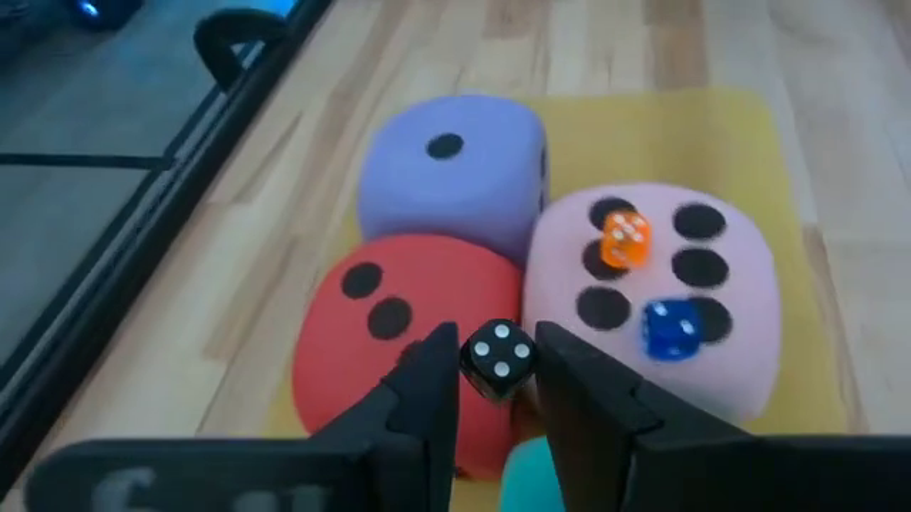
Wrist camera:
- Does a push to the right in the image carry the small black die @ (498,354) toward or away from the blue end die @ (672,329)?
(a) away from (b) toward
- b
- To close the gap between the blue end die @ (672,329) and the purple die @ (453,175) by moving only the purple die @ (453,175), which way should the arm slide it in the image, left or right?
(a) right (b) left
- a
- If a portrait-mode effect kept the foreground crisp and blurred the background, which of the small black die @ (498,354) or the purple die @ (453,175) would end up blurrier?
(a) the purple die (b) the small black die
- a
